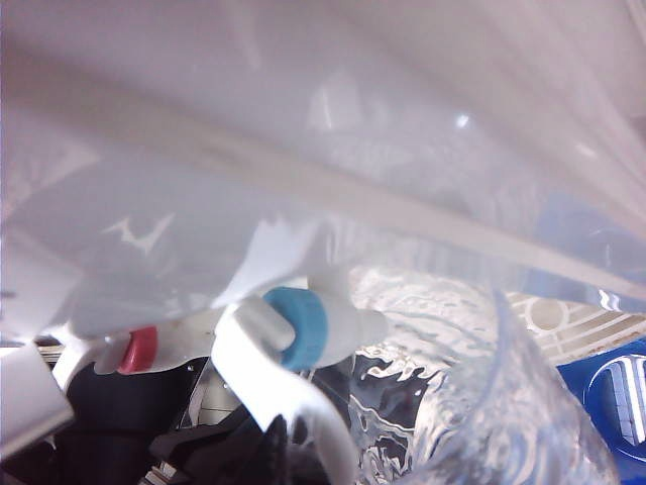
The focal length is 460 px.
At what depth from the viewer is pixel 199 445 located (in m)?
0.166

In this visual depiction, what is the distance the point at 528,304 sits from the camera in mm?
277

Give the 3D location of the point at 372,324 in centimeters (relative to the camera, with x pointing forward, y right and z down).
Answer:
(16.4, 1.6, 3.0)

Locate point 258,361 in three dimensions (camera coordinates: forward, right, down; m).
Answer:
(0.107, -0.016, 0.028)

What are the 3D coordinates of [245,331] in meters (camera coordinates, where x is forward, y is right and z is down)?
(0.115, -0.021, 0.023)

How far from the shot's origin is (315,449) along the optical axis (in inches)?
3.26

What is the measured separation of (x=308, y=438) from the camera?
8.5cm

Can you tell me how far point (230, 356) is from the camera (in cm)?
11.2

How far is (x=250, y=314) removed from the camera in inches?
4.72

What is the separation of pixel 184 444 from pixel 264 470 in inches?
4.17

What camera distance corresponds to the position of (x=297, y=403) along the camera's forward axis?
0.310 ft

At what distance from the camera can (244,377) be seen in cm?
10.6

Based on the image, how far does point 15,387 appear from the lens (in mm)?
112

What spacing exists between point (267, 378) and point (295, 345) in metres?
0.025
